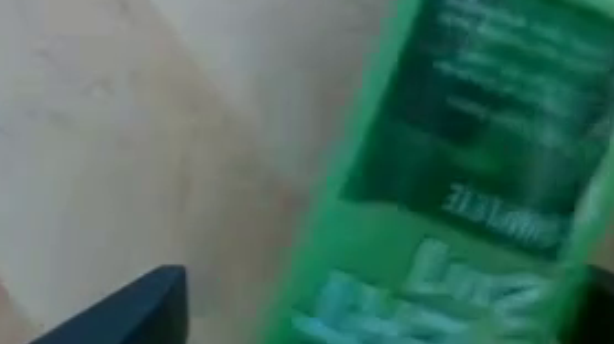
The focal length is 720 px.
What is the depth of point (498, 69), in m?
0.079
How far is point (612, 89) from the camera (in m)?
0.079
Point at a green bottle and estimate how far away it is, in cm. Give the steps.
Pixel: (493, 164)
Opposite edges: (329, 171), (586, 272)
Size in the image = sqrt((586 - 329)^2 + (272 - 171)^2) = 276 px
Physical size ≈ 3.2 cm
Depth = focal length * physical size / size in the image = 720 * 3.2 / 276 = 8.3 cm
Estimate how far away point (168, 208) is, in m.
0.115
